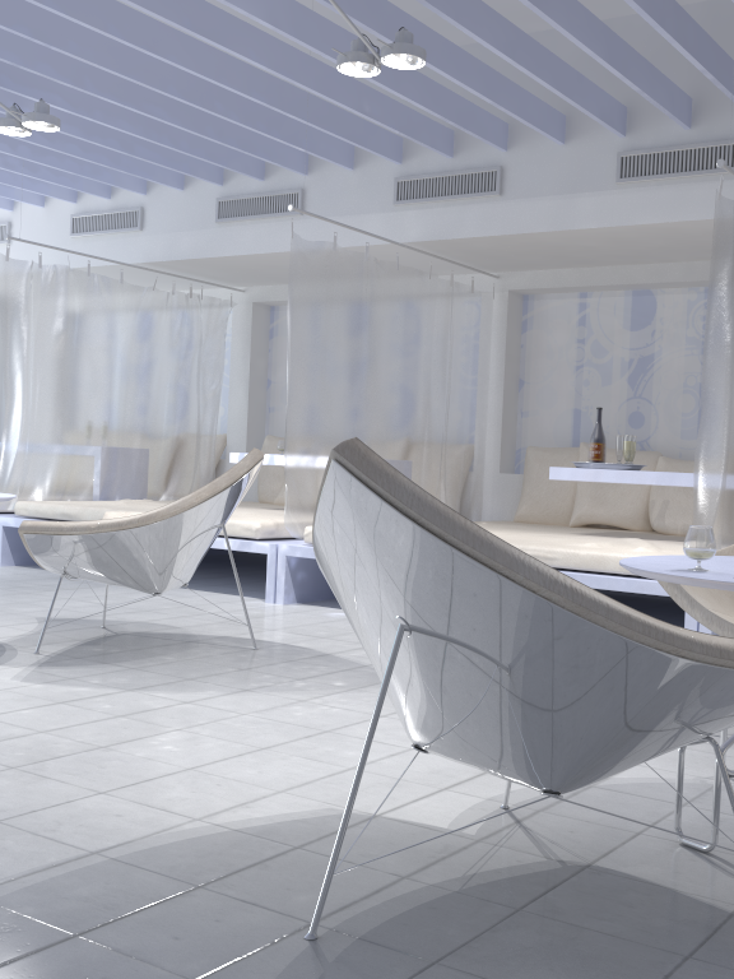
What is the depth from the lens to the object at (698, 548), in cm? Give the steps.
Edge pixels: (699, 524), (699, 571)
Actual span parallel to the image plane ≈ 9.7 cm
Span in pixels = 571 − 524 = 47 px
Focal length ≈ 1130 px
Distance = focal length × actual span ÷ span in pixels = 1130 × 9.7 ÷ 47 = 233.2 cm
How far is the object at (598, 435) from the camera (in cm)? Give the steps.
Edge pixels: (598, 407), (596, 462)
Actual span parallel to the image plane ≈ 28.9 cm
Span in pixels = √((598 − 596)² + (462 − 407)²) = 55 px
Distance = focal length × actual span ÷ span in pixels = 1130 × 28.9 ÷ 55 = 593.8 cm
